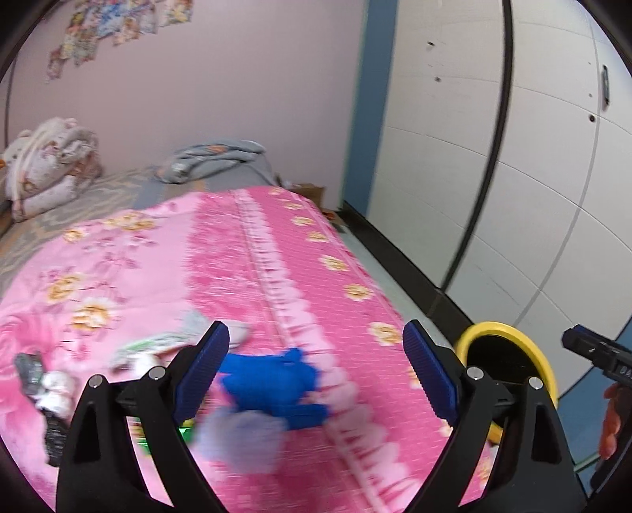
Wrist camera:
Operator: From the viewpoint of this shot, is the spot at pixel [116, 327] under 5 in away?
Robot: No
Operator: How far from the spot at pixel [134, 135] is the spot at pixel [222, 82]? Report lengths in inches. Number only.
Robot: 26.3
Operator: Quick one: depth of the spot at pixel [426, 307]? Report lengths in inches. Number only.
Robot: 44.8
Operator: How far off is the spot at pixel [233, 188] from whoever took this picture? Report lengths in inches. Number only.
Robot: 34.1
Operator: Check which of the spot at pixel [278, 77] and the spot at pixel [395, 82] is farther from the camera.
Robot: spot at pixel [278, 77]
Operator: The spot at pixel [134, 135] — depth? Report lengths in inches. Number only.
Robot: 42.6
